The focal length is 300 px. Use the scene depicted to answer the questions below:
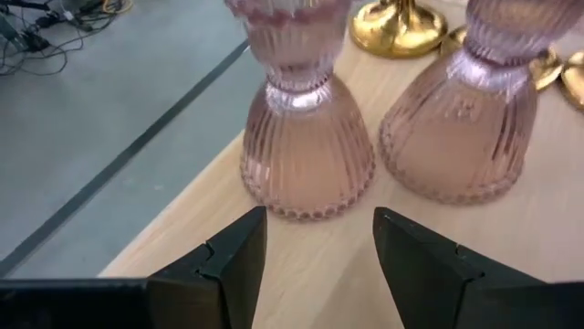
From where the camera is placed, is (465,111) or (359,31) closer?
(465,111)

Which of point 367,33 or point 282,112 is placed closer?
point 282,112

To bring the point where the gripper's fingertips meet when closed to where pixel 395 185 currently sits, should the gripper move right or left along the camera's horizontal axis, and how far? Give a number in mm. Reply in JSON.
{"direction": "right", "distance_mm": 40}

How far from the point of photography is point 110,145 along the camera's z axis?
1.59 metres

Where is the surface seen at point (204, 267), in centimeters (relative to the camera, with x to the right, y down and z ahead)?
(-1.9, 2.1, 6.3)

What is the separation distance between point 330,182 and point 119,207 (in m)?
1.51

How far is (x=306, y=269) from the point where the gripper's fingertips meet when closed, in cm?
3.2

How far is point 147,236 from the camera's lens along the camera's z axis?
141 mm

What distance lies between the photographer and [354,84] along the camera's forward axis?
0.19 m

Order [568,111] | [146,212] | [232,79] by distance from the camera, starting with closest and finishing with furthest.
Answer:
[568,111] → [146,212] → [232,79]

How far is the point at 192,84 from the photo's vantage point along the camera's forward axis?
1.81 metres

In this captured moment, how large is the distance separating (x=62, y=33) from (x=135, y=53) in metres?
0.77

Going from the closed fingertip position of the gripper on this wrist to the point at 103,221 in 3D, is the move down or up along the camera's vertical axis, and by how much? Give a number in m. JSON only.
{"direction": "down", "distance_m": 0.225}

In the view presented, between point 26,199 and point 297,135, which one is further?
point 26,199

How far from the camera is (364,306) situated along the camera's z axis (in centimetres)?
11.8

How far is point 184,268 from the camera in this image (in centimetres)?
6.3

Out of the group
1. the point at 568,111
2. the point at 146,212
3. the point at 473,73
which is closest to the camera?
the point at 473,73

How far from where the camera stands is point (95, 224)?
1.33 metres

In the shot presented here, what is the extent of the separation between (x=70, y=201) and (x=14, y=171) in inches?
17.62

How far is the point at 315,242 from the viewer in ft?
0.44

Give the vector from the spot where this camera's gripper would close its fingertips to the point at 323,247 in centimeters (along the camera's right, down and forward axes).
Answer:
(0.3, 1.7, 2.4)

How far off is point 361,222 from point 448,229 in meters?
0.04

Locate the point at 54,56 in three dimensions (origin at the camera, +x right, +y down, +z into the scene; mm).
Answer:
(-1740, -808, 2117)

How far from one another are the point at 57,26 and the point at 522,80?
10.386ft

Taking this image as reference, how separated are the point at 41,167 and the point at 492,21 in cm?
202.1

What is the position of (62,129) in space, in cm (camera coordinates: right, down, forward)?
(-134.6, -22.4, 169.6)

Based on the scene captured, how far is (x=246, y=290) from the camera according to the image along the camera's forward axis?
0.256 ft
